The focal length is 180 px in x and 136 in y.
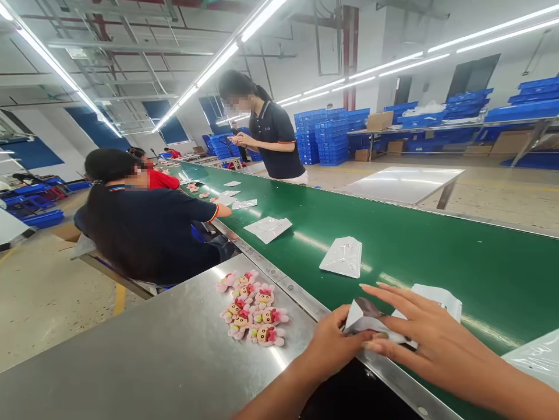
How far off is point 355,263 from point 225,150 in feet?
15.855

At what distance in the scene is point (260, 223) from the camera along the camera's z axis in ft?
2.521

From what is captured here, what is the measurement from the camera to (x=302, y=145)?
393.5 centimetres

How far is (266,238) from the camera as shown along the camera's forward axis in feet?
2.229

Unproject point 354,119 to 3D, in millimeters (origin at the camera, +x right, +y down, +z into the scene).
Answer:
(1527, -2419, 3777)

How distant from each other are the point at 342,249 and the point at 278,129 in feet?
3.167

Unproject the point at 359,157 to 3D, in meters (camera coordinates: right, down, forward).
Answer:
(1.723, -1.486, 3.985)

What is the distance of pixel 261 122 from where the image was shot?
112.9cm

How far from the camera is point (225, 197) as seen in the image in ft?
3.900

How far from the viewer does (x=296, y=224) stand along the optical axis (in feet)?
4.291

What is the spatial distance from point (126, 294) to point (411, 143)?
17.427 feet

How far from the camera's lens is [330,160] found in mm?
3797

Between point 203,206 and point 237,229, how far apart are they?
194 mm

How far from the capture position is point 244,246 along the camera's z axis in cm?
66.5

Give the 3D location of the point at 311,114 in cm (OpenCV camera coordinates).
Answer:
(60.2, -234.2, 347.3)

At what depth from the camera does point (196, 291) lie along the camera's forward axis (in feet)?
1.648

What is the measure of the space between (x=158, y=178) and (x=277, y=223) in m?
1.214

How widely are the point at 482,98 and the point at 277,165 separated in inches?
182.14
